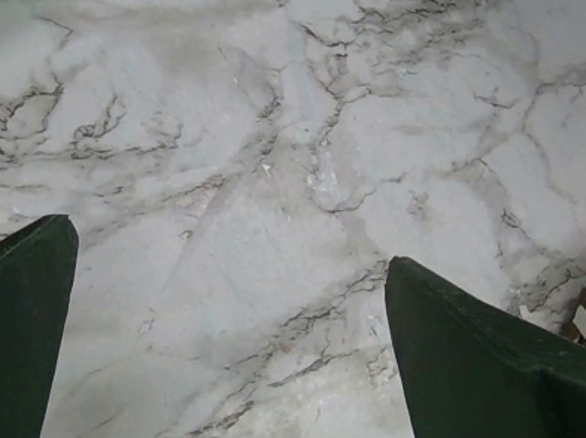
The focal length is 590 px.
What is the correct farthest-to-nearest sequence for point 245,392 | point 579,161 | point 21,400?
point 579,161
point 245,392
point 21,400

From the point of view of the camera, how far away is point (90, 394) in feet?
0.755

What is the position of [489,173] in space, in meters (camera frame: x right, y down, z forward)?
(0.110, -0.026, 0.338)

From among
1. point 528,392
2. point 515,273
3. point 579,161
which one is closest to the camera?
point 528,392

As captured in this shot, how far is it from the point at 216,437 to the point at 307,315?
68 mm

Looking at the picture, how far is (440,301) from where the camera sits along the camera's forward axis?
11.8cm

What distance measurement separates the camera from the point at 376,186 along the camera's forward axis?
305 mm

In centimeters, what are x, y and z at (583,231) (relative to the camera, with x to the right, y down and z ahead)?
(17.2, 0.7, 36.1)

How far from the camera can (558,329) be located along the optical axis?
33.8 cm

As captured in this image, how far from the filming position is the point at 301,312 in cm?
27.5

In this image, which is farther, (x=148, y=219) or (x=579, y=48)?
(x=579, y=48)

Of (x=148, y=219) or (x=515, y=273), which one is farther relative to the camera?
(x=515, y=273)

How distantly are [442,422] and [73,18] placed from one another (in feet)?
0.747

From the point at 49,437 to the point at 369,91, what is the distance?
0.224m

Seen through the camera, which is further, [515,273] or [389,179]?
[515,273]

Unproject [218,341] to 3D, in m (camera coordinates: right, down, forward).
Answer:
(-0.033, 0.054, 0.256)

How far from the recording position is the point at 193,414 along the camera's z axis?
9.68 inches

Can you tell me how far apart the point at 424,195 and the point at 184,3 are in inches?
6.23

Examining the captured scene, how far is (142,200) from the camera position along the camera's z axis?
25.2cm

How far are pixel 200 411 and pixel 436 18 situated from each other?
25.2cm

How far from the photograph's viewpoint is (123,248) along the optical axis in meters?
0.245

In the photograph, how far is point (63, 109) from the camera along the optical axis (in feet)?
0.802

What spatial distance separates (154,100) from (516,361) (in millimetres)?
211
